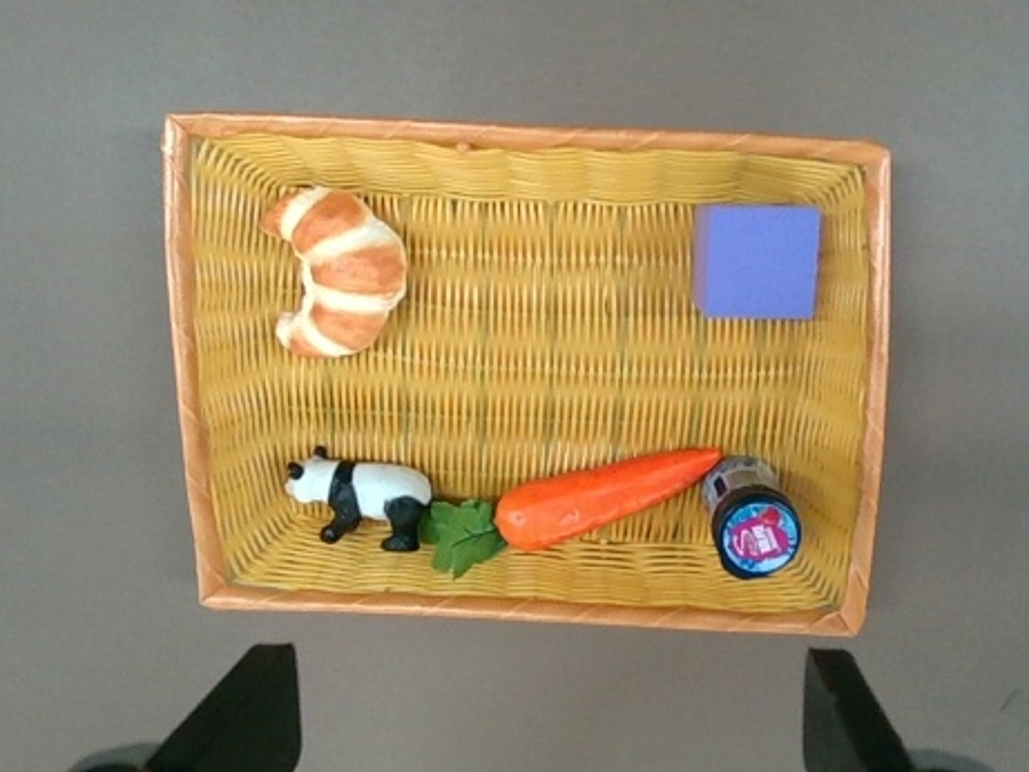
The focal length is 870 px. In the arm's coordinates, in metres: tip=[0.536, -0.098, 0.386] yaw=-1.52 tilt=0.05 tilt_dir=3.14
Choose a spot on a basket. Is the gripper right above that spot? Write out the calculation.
Basket: at (545, 346)
Where the gripper would land: (591, 389)
Error right in the picture ≈ -0.028 m
Error up in the picture ≈ 0.027 m
Picture right, in the arm's axes = (cos(yaw), sin(yaw)) = (cos(-1.52), sin(-1.52)) = (0.051, -0.999)
Picture up, in the arm's axes = (-sin(yaw), cos(yaw)) = (0.999, 0.051)
Move = error right × picture right + error up × picture up = -0.028 × (0.051, -0.999) + 0.027 × (0.999, 0.051) = (0.026, 0.029) m
Target = tip + move = (0.536, -0.098) + (0.026, 0.029) = (0.562, -0.069) m
Length of the move = √(0.026² + 0.029²) = 0.039 m
Lined up (within 0.02 m)? 0.039 ≥ 0.02, so no
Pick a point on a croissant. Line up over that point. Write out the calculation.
Croissant: at (353, 253)
Where the gripper would land: (591, 389)
Error right in the picture ≈ -0.131 m
Error up in the picture ≈ 0.087 m
Picture right, in the arm's axes = (cos(yaw), sin(yaw)) = (cos(-1.52), sin(-1.52)) = (0.051, -0.999)
Picture up, in the arm's axes = (-sin(yaw), cos(yaw)) = (0.999, 0.051)
Move = error right × picture right + error up × picture up = -0.131 × (0.051, -0.999) + 0.087 × (0.999, 0.051) = (0.080, 0.135) m
Target = tip + move = (0.536, -0.098) + (0.080, 0.135) = (0.616, 0.037) m
Length of the move = √(0.080² + 0.135²) = 0.157 m
Lined up already (within 0.02 m)? 0.157 ≥ 0.02, so no
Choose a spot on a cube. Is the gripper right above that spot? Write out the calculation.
Cube: at (755, 253)
Where the gripper would land: (591, 389)
Error right in the picture ≈ 0.091 m
Error up in the picture ≈ 0.083 m
Picture right, in the arm's axes = (cos(yaw), sin(yaw)) = (cos(-1.52), sin(-1.52)) = (0.051, -0.999)
Picture up, in the arm's axes = (-sin(yaw), cos(yaw)) = (0.999, 0.051)
Move = error right × picture right + error up × picture up = 0.091 × (0.051, -0.999) + 0.083 × (0.999, 0.051) = (0.088, -0.087) m
Target = tip + move = (0.536, -0.098) + (0.088, -0.087) = (0.624, -0.185) m
Length of the move = √(0.088² + (-0.087)²) = 0.124 m
Lined up (within 0.02 m)? 0.124 ≥ 0.02, so no
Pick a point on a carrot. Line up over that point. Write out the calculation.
Carrot: at (541, 514)
Where the gripper would land: (591, 389)
Error right in the picture ≈ -0.031 m
Error up in the picture ≈ -0.072 m
Picture right, in the arm's axes = (cos(yaw), sin(yaw)) = (cos(-1.52), sin(-1.52)) = (0.051, -0.999)
Picture up, in the arm's axes = (-sin(yaw), cos(yaw)) = (0.999, 0.051)
Move = error right × picture right + error up × picture up = -0.031 × (0.051, -0.999) + (-0.072) × (0.999, 0.051) = (-0.074, 0.027) m
Target = tip + move = (0.536, -0.098) + (-0.074, 0.027) = (0.462, -0.071) m
Length of the move = √((-0.074)² + 0.027²) = 0.079 m
Lined up already (within 0.02 m)? 0.079 ≥ 0.02, so no
